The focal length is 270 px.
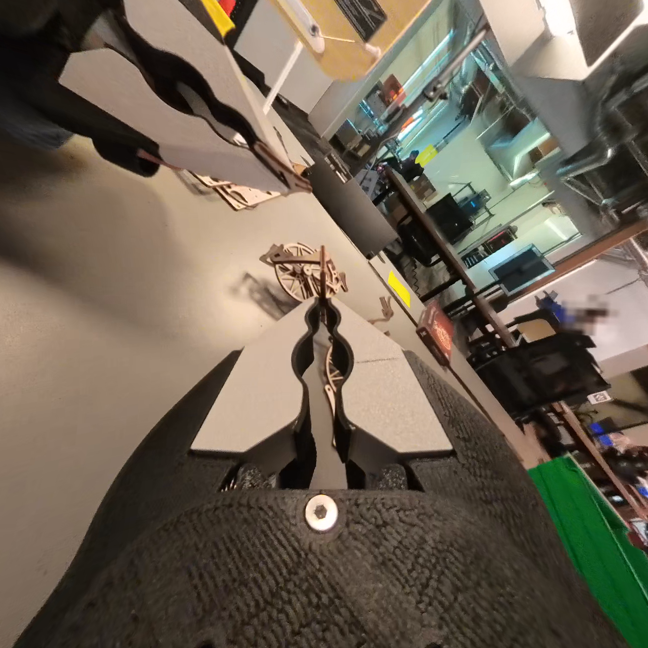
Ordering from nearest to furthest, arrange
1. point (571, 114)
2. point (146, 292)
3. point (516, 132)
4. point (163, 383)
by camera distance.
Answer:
point (163, 383), point (146, 292), point (571, 114), point (516, 132)

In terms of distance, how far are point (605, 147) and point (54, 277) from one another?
539.1 cm

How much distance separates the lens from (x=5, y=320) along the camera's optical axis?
0.407ft

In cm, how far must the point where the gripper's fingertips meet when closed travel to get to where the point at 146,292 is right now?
12.1

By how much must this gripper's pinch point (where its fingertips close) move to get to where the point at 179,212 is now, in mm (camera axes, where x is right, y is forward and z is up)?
(-129, 89, 86)

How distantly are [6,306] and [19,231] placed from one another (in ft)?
0.16

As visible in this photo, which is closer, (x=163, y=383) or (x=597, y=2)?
(x=163, y=383)

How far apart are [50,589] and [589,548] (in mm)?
539

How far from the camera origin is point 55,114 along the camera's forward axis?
11.6 cm

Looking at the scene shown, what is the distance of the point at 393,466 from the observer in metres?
0.06

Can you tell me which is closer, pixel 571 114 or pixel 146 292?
pixel 146 292

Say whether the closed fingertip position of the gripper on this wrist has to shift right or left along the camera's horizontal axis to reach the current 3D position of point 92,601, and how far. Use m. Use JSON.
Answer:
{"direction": "left", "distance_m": 0.034}

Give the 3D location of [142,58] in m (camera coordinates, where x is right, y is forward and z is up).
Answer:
(-0.088, 0.131, 0.128)

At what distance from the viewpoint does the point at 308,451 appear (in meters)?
0.20

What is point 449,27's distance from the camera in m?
4.77

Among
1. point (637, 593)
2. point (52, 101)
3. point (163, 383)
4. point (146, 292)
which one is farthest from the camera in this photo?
point (637, 593)

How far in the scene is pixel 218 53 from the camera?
0.13 m

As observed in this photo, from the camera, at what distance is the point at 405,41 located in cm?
401.5

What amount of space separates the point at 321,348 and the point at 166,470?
0.23m

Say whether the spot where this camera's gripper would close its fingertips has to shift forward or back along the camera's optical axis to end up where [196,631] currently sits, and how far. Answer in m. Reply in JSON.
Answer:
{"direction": "back", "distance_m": 0.115}

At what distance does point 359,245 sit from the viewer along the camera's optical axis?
0.64 metres

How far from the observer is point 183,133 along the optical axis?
0.13 metres

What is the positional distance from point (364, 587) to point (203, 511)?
0.100 feet

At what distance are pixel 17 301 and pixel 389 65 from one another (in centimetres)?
597.7

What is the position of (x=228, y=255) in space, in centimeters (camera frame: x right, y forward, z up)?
(-9.1, 26.0, 6.6)

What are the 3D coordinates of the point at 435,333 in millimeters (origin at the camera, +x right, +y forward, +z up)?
(233, 569, -19)

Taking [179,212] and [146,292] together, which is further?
[179,212]
